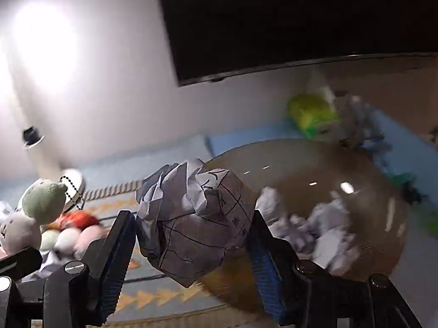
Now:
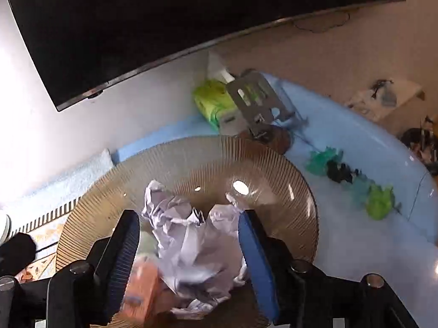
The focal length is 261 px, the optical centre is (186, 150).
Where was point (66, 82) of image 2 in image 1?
[193, 61]
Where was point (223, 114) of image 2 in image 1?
[320, 126]
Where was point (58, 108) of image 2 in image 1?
[180, 83]
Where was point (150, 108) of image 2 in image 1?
[249, 105]
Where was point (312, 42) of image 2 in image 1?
[394, 79]
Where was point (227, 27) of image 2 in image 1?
[338, 50]
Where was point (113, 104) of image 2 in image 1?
[218, 94]
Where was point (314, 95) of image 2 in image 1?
[400, 125]
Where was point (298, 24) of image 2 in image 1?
[386, 60]
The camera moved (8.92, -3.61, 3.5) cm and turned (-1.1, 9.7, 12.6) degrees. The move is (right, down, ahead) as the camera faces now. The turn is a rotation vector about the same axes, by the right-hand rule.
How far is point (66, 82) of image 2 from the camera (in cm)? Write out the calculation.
Match in image 1: (193, 61)
Lens distortion: too large to triangulate
Depth ≈ 33.3 cm
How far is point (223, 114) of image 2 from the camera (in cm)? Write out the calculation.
Match in image 1: (320, 126)
Lens distortion: too large to triangulate
Depth ≈ 41.9 cm
